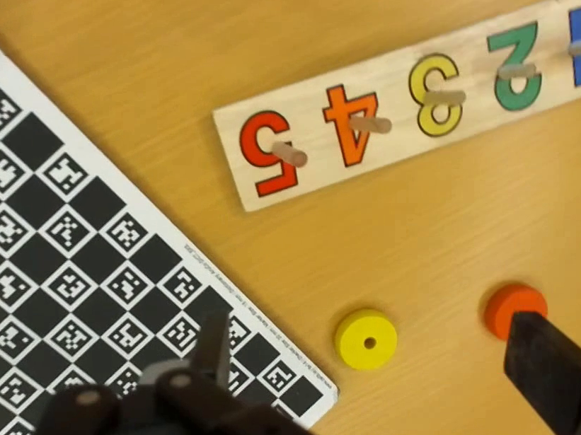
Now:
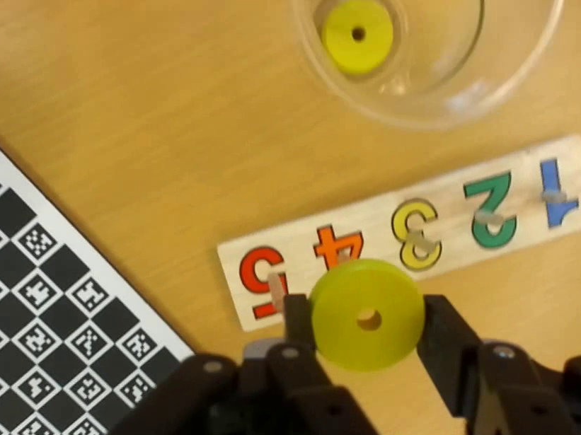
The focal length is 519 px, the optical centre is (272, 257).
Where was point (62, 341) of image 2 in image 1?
[36, 231]
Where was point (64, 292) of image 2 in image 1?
[33, 171]
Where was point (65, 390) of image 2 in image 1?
[43, 289]
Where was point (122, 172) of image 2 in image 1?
[95, 23]
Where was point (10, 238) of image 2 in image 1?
out of view
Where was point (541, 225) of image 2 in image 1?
[566, 83]
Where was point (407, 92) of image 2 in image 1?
out of view
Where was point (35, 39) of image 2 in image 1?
out of view
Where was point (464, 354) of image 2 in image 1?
on the gripper
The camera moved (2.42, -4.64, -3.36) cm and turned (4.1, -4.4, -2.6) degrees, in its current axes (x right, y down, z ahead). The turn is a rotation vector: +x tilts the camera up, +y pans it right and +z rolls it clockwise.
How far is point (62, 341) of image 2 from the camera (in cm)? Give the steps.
Same point in image 1: (36, 231)
Lens distortion: small
Without the rotation = (36, 231) rotated by (-4.1, 4.4, 2.6) degrees = (83, 259)
Parallax in y = 259 − 341 = -82 px
Pixels from centre = 259 − 257 = 2 px
Depth = (focal length × move down − pixels from centre × move ahead) ÷ parallax = (519 × (-4.64) − 2 × (-3.36)) ÷ (-82) = (-2408.16 − (-6.72)) ÷ (-82) = -2401.44 ÷ (-82) = 29.3 cm
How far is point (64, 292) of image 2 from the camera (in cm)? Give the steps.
Same point in image 1: (33, 171)
Lens distortion: small
Without the rotation = (33, 171) rotated by (-4.1, 4.4, 2.6) degrees = (85, 201)
Parallax in y = 201 − 292 = -91 px
Pixels from centre = 201 − 257 = -56 px
Depth = (focal length × move down − pixels from centre × move ahead) ÷ parallax = (519 × (-4.64) − (-56) × (-3.36)) ÷ (-91) = (-2408.16 − 188.16) ÷ (-91) = -2596.32 ÷ (-91) = 28.5 cm
